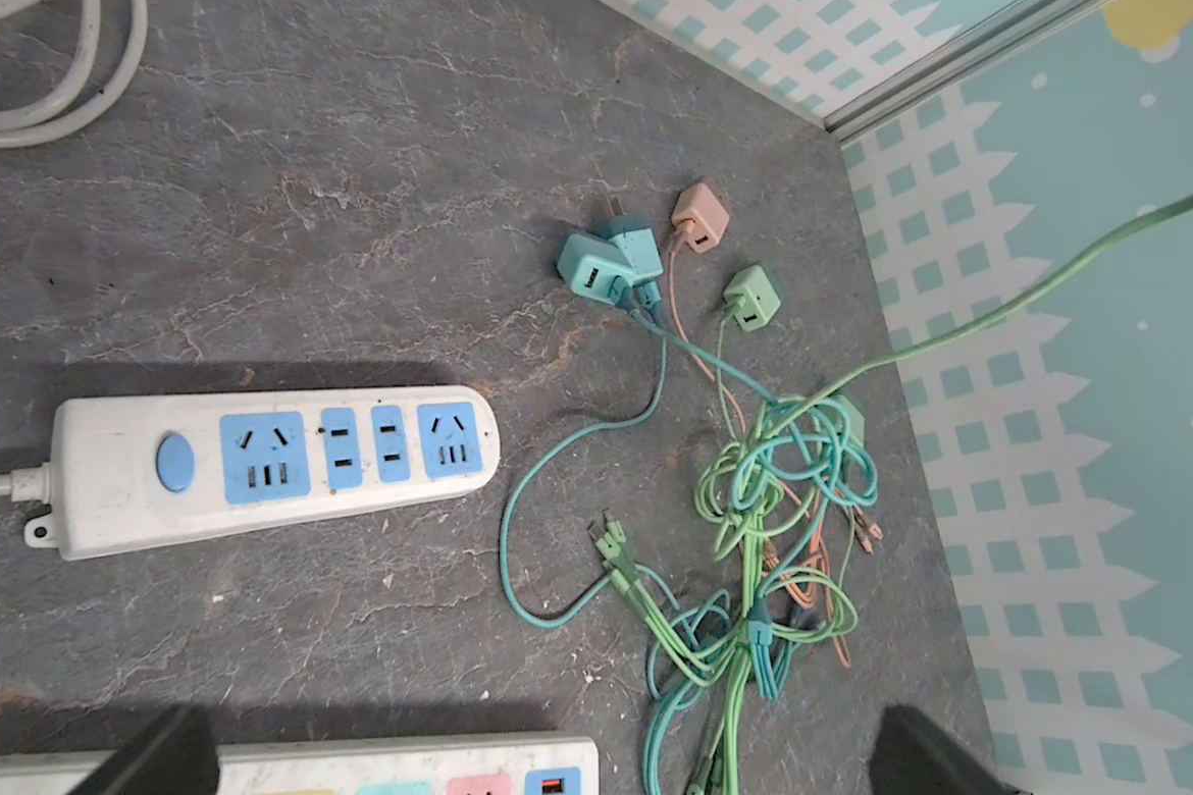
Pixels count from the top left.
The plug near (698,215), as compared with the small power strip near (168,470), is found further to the right in the image.
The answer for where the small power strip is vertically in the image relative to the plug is down.
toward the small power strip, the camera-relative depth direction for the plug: closer
